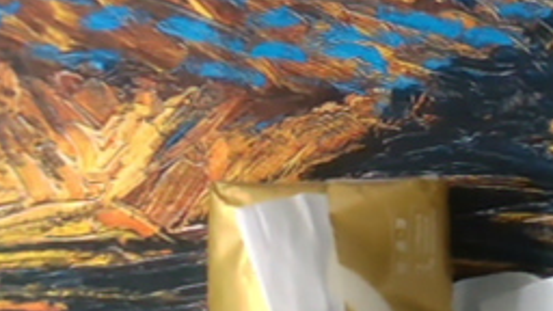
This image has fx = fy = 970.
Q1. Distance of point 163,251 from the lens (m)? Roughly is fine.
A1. 0.41 meters.

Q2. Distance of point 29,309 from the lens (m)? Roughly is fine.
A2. 0.42 meters.

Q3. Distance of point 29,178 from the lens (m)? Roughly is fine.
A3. 0.42 meters.

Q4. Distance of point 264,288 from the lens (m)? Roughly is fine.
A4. 0.29 meters.

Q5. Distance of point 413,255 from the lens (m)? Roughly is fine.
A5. 0.35 meters.

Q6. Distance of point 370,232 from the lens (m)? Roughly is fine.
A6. 0.34 meters.

